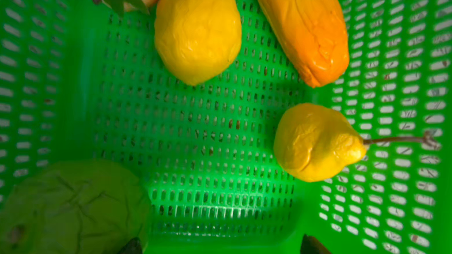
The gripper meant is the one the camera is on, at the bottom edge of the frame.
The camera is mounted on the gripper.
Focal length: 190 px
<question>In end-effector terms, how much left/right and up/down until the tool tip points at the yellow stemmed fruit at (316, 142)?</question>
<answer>Needs 6.3 cm to the right and 2.8 cm up to point at the yellow stemmed fruit at (316, 142).</answer>
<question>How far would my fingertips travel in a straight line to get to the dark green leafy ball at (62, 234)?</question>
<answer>Something like 6.9 cm.</answer>
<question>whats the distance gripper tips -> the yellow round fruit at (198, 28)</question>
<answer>About 10.7 cm.</answer>
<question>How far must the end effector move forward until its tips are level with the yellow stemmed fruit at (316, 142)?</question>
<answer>4.9 cm along the approach axis.</answer>
